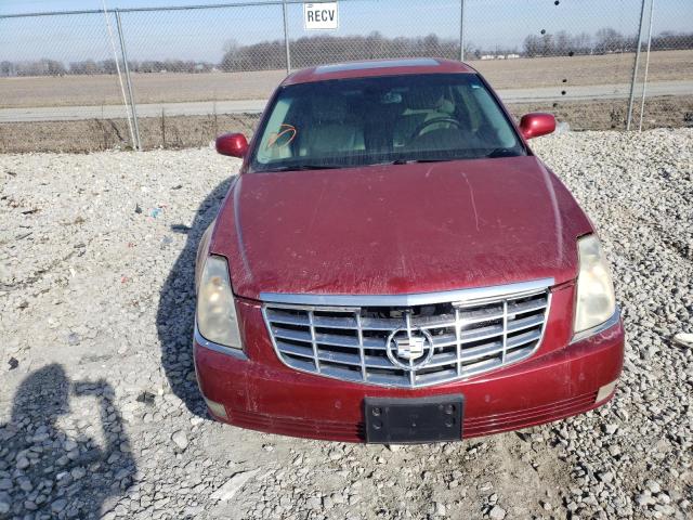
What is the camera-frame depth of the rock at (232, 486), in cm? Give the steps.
Edge pixels: (218, 500), (255, 469)
Real span across the view ≈ 21.5 cm
Span in the image = √((255 - 218)² + (500 - 469)²) = 48 px
Focal length ≈ 550 px
Distance from the camera = focal length × real span / span in the image = 550 × 21.5 / 48 = 246.4 cm
